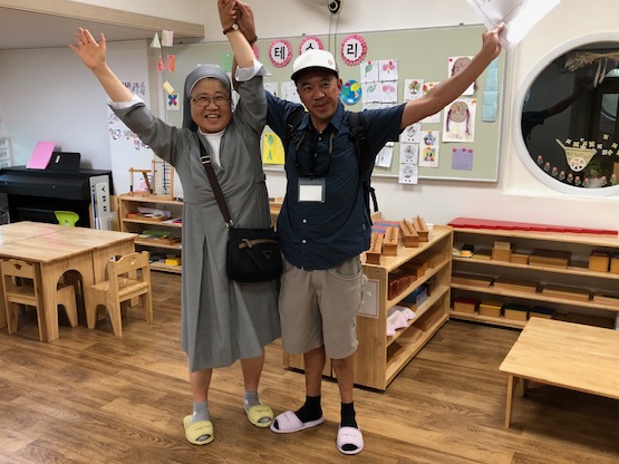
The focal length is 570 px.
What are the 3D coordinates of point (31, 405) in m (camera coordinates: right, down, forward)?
(-1.43, 0.89, 2.92)

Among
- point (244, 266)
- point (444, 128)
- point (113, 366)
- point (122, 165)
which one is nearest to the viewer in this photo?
point (244, 266)

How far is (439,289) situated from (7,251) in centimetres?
298

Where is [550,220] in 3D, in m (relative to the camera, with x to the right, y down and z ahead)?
(1.67, -0.08, 3.96)

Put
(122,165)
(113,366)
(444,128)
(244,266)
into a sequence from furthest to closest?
1. (122,165)
2. (444,128)
3. (113,366)
4. (244,266)

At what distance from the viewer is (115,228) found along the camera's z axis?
18.6 ft

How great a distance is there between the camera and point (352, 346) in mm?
2457

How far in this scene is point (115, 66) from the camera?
5.58 meters

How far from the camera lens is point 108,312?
3.87m

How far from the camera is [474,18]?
3997 millimetres

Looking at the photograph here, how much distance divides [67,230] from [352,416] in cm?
298

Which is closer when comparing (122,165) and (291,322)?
(291,322)

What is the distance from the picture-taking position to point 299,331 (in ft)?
8.01

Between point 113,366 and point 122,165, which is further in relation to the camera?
point 122,165

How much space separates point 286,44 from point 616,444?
367 centimetres

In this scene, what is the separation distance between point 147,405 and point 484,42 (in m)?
2.30

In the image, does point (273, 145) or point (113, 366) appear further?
point (273, 145)

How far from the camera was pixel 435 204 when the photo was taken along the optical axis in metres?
4.37

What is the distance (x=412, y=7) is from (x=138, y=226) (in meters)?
3.33

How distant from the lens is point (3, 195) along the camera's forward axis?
20.7 feet

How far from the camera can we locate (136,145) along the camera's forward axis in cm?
564

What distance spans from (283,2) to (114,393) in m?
3.33

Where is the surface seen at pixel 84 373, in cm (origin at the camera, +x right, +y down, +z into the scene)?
(-131, 82, 329)
